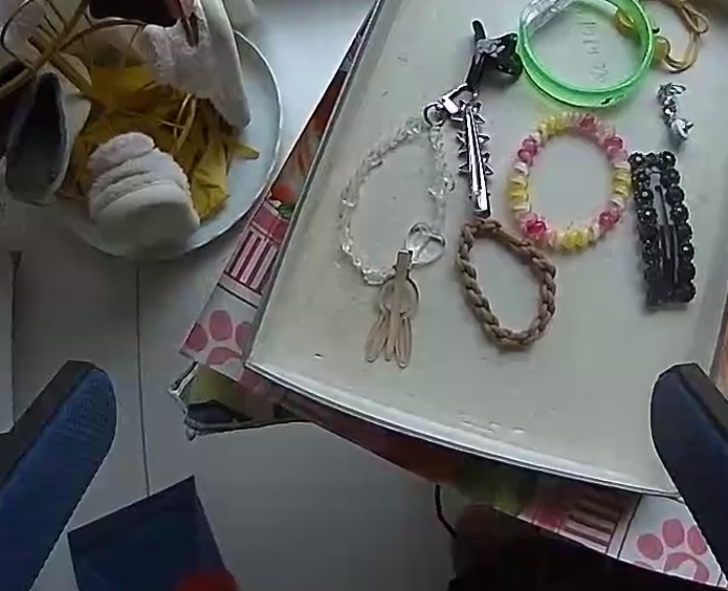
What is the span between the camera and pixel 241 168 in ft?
2.894

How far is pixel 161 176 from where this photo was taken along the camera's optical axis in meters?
0.705

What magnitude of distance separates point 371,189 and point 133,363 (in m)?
0.676

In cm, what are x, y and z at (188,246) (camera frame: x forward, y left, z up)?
(86.4, 24.1, 6.2)

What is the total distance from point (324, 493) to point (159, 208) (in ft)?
1.420

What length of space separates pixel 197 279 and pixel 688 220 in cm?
72.2

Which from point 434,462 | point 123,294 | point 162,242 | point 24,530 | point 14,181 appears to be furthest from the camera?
point 123,294

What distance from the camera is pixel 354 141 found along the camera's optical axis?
331 mm

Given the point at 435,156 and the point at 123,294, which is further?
the point at 123,294

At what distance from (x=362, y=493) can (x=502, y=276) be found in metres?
0.611

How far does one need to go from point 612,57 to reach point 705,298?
5.62 inches

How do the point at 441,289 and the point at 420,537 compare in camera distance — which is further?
the point at 420,537

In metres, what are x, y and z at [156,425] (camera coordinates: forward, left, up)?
(0.879, 0.292, -0.193)

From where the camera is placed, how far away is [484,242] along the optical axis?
0.316 m

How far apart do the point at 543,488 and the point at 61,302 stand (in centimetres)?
81.9

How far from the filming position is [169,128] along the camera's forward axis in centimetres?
81.0

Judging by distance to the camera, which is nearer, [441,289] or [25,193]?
[441,289]

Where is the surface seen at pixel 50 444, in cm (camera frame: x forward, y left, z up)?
(9.0, 4.8, -2.5)

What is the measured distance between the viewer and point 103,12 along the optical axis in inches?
20.15

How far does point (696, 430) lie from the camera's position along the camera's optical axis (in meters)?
0.096

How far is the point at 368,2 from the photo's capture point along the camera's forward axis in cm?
94.4

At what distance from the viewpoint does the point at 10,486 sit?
78 mm

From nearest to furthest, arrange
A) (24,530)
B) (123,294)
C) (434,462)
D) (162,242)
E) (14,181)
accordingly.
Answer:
(24,530), (434,462), (14,181), (162,242), (123,294)
